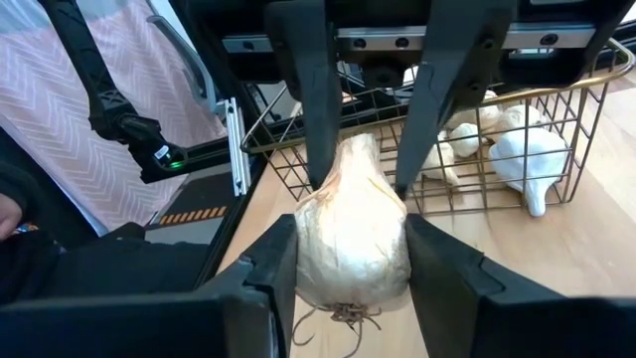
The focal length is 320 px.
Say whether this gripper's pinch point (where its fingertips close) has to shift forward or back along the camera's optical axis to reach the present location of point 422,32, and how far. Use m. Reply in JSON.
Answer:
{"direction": "forward", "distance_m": 0.027}

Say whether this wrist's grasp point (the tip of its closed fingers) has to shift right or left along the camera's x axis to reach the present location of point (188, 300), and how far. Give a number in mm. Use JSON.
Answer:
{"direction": "left", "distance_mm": 25}

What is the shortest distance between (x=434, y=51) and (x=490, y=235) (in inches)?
8.10

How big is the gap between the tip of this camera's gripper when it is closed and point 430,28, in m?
0.086

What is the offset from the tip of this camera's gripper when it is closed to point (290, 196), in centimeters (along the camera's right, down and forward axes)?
(-4.8, 0.4, 32.5)

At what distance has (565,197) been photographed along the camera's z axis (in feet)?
0.871

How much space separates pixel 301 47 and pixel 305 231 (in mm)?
80

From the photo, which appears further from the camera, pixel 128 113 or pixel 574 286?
pixel 128 113

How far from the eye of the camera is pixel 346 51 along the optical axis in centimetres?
14.9

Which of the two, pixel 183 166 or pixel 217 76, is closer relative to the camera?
pixel 217 76

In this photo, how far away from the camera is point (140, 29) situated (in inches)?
93.63

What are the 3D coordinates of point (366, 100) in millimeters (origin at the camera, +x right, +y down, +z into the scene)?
(72, -118, 487)

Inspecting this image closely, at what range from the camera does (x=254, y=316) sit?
54 mm

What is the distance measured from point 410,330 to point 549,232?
0.137m

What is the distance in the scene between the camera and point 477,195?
0.314 m

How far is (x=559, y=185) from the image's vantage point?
0.939 feet

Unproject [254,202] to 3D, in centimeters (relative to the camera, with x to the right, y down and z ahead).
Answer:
(-9.0, 3.3, 45.8)

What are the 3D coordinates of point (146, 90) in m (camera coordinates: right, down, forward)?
(-1.300, -0.667, 2.423)

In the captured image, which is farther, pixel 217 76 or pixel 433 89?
pixel 217 76

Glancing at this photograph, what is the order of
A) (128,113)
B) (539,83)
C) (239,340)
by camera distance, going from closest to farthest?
(239,340) < (539,83) < (128,113)

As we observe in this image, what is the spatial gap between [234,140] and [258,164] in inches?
2.34

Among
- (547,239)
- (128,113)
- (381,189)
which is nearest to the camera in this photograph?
(381,189)

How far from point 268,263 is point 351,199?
4.4 centimetres

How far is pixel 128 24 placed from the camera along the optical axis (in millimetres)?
2292

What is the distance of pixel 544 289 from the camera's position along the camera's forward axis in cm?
6.1

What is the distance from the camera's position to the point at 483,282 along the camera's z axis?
0.207 feet
